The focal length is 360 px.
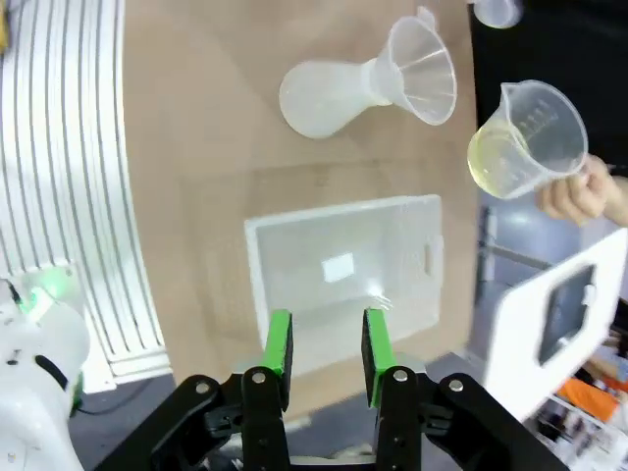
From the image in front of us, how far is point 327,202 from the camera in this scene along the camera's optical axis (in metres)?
0.509

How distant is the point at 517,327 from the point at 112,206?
0.984 m

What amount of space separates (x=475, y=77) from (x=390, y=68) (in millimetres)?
447

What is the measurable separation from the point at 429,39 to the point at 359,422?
186.8 centimetres

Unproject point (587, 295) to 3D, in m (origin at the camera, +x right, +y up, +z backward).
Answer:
(1.022, -0.206, -1.054)

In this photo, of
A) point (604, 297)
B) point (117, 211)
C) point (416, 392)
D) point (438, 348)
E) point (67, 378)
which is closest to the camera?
point (416, 392)

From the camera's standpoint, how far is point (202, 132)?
411mm

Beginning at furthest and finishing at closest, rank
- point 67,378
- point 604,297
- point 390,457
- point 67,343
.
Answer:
point 604,297 → point 67,343 → point 67,378 → point 390,457

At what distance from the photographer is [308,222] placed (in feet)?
1.649

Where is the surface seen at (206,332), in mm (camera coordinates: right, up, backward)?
(-151, -126, -467)

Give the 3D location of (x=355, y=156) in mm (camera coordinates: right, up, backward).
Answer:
(59, 124, -512)

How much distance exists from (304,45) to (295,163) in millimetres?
167

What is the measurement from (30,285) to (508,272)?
2685 mm

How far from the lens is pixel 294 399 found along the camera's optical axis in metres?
0.554

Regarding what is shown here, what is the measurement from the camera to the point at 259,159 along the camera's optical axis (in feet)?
1.480

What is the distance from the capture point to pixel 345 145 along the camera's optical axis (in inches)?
19.74

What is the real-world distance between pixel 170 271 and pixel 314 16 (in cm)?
40.0

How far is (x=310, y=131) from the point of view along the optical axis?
0.452m

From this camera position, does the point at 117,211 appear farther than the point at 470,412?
Yes

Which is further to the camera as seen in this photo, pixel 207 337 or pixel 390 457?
pixel 207 337

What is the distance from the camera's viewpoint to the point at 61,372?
35.7 centimetres

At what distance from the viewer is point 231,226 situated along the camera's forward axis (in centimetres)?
45.4
